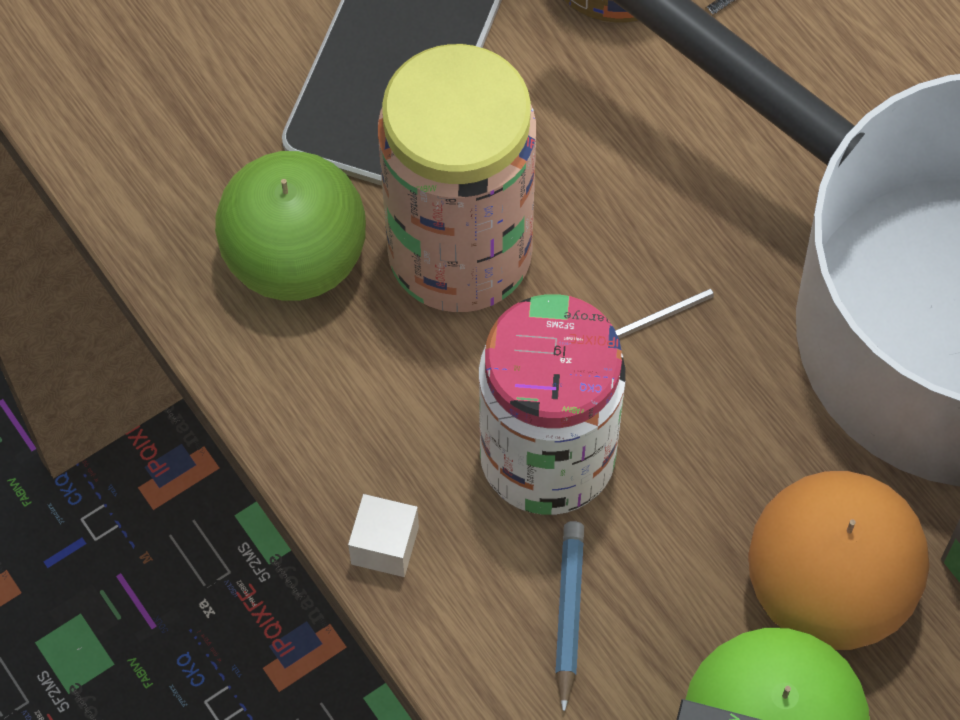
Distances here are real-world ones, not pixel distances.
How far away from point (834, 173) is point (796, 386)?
109 millimetres

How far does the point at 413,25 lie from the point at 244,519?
0.90 m

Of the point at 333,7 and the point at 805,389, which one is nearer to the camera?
the point at 805,389

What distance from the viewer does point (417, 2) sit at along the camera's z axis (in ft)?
4.02

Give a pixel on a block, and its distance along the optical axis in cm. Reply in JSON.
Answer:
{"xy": [383, 535], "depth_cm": 108.6}

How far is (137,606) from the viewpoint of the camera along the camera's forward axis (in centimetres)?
201.5

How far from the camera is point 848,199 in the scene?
45.50 inches

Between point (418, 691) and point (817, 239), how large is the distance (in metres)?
0.27

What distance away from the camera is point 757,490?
1121 millimetres

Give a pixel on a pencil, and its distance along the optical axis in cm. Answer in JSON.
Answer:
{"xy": [569, 608], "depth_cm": 108.8}

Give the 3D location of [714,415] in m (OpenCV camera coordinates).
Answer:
(0.111, 0.026, 1.138)

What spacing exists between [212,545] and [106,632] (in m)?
0.11

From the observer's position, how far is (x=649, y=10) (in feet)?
3.62

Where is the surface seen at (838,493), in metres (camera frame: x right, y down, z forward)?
(0.156, 0.058, 1.046)

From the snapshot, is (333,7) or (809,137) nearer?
(809,137)

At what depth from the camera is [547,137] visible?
120.2cm

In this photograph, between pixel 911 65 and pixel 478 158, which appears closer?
pixel 478 158

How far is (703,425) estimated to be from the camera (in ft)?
3.73

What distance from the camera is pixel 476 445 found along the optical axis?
1132 mm
